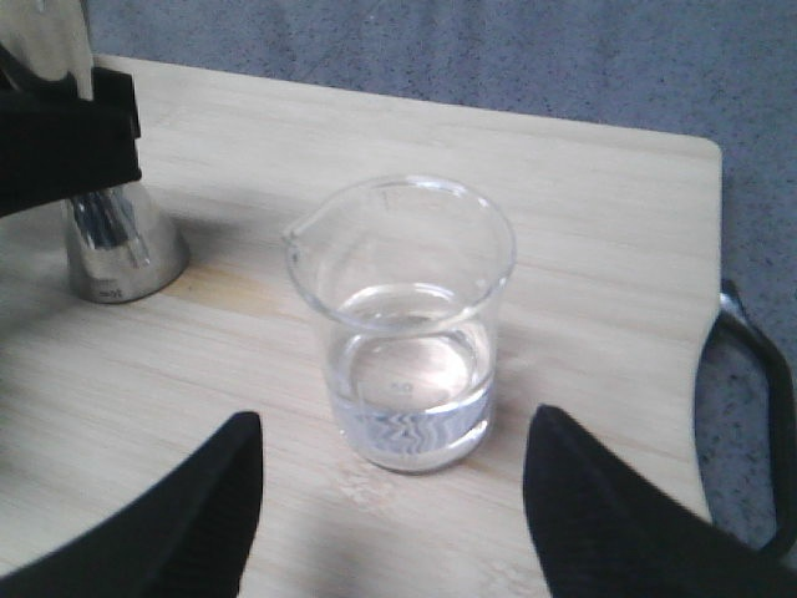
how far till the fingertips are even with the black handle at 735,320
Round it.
0.08 meters.
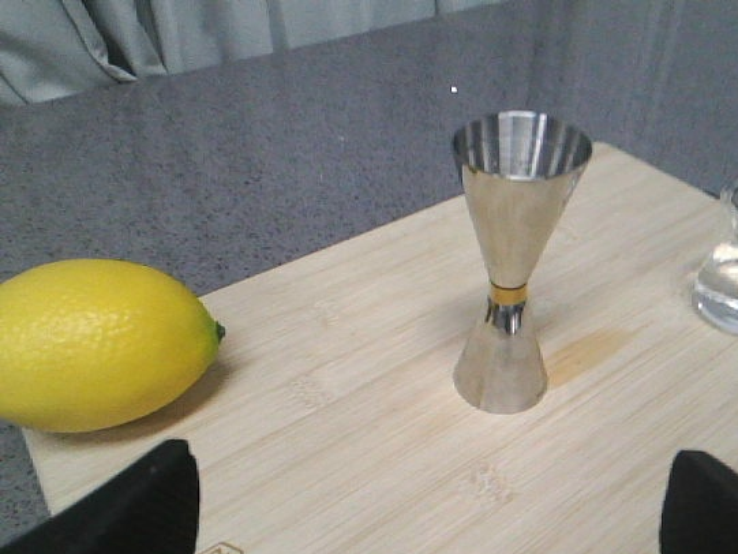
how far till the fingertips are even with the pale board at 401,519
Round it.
0.10 meters.
